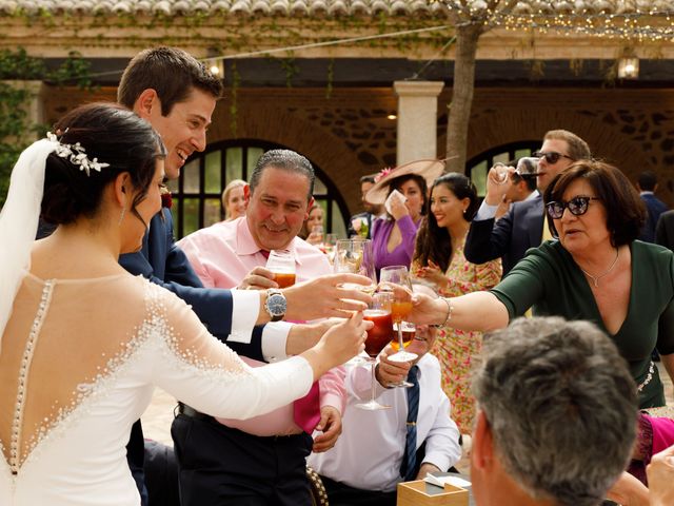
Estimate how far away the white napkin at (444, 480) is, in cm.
269.5
